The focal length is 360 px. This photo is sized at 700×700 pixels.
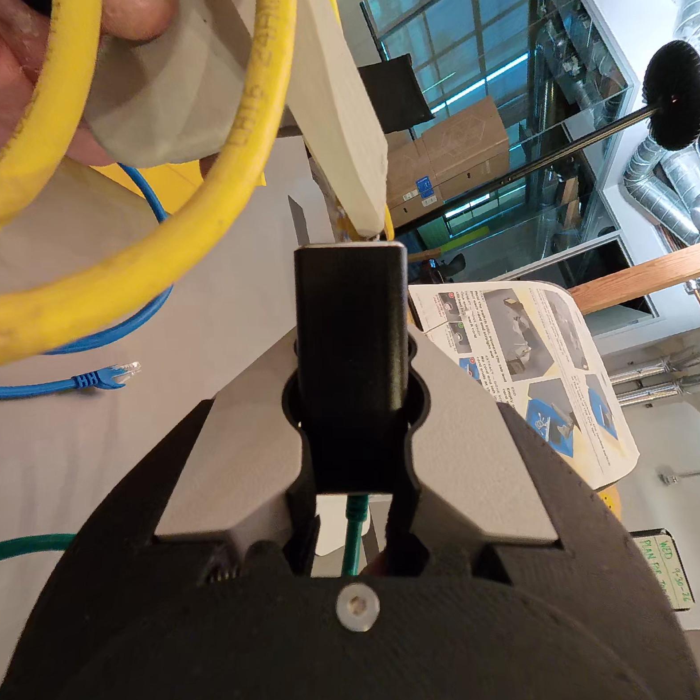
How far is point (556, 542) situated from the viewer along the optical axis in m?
0.060

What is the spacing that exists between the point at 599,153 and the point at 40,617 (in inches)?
193.75

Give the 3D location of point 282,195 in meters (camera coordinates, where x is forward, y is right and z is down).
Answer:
(0.638, -0.117, -0.268)

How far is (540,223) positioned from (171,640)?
5915 mm

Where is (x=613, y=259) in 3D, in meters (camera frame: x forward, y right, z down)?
(3.735, 2.771, -0.937)

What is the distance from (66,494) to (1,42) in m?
0.211

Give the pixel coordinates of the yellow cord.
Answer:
(215, 222)

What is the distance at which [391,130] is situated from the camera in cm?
110.8

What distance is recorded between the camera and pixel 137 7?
7.3 cm

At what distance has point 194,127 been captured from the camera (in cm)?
8.2

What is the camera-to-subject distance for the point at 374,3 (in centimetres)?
461.4

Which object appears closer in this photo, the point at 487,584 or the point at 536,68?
the point at 487,584

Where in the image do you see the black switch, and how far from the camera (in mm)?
(351, 351), 88 mm

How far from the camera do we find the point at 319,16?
7.0 centimetres

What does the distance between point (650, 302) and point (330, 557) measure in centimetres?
423.0

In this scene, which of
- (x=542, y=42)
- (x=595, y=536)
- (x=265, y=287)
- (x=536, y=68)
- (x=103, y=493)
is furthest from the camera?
(x=536, y=68)

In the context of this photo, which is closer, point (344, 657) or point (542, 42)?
point (344, 657)

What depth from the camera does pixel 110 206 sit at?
304 mm

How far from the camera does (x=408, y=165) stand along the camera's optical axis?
12.421 ft
